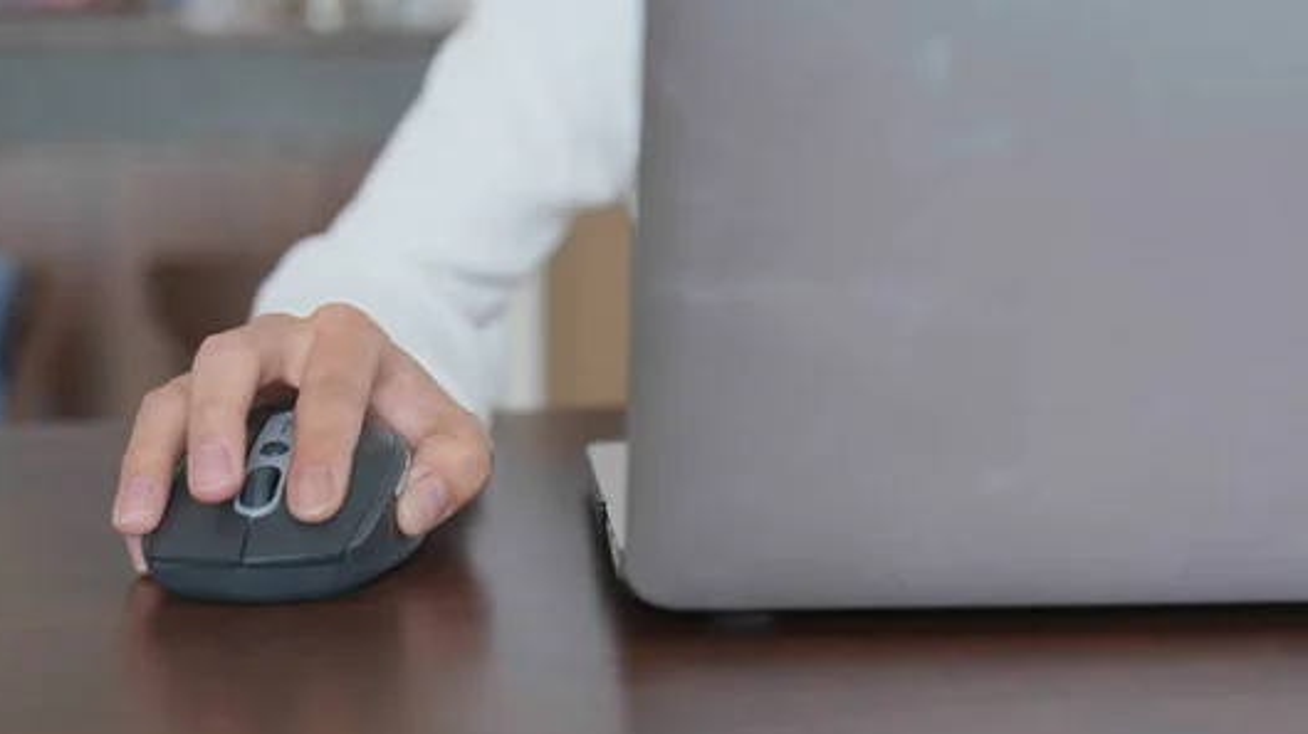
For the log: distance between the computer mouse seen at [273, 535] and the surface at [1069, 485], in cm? 20.4
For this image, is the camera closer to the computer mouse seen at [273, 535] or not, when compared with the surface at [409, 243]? Yes
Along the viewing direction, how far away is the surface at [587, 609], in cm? 68.2
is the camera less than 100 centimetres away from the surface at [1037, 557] Yes
